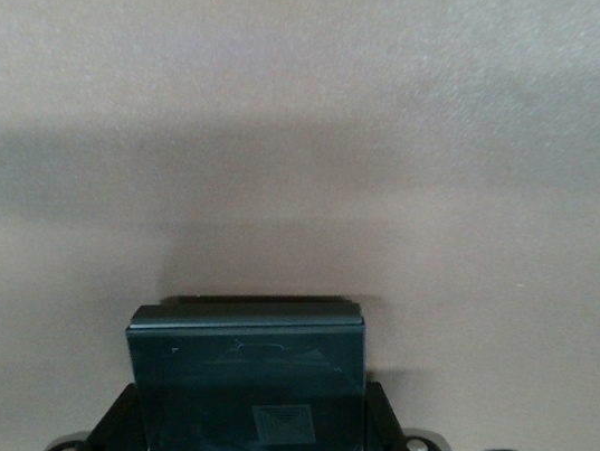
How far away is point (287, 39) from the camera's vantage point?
4.91 inches

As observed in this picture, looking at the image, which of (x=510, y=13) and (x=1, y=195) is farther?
(x=1, y=195)

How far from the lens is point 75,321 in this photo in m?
0.153

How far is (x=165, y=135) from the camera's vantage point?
0.439 feet

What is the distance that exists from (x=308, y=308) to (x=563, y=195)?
83mm

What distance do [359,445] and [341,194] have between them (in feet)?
0.259

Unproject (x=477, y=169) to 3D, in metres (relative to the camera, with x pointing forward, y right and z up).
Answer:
(0.131, 0.053, 0.017)

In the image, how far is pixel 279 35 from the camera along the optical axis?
0.409 feet

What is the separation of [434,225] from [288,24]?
0.241 feet

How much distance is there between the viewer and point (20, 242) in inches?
5.74

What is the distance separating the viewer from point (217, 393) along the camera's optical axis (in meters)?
0.128

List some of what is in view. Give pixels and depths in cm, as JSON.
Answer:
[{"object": "black phone", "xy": [247, 401], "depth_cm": 12.9}]

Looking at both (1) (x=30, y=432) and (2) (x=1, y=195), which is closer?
(2) (x=1, y=195)

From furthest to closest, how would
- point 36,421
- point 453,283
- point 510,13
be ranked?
1. point 36,421
2. point 453,283
3. point 510,13

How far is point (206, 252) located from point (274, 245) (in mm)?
23

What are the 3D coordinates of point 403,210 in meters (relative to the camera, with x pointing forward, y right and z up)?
(0.135, 0.032, 0.004)

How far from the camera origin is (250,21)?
0.124 metres

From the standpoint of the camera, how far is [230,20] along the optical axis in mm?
124
